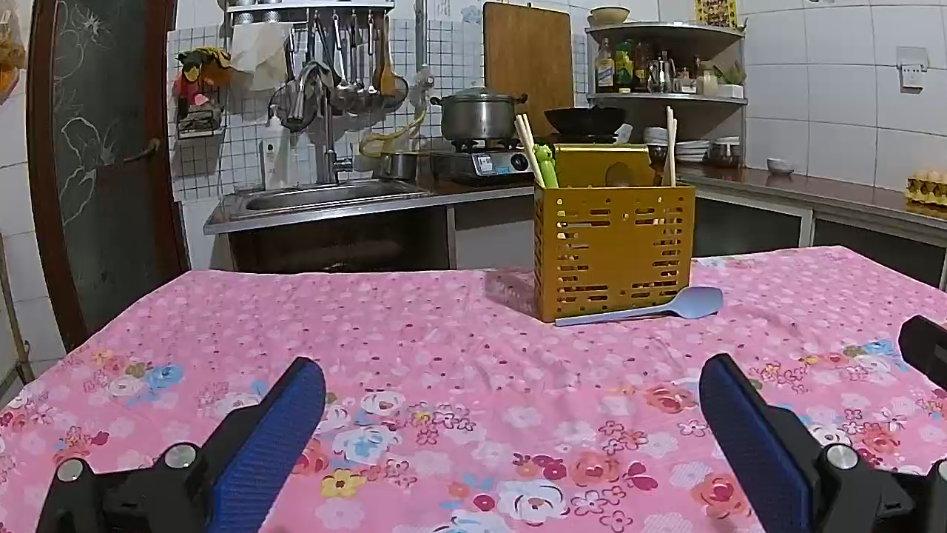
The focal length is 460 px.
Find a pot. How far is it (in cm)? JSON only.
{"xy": [474, 114], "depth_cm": 140.4}
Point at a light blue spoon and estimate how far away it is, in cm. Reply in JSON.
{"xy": [696, 300], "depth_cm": 43.6}
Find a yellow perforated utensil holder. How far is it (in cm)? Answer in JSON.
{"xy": [614, 247], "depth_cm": 42.7}
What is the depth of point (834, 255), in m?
0.588
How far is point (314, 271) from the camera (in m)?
1.104
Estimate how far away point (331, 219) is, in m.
1.043
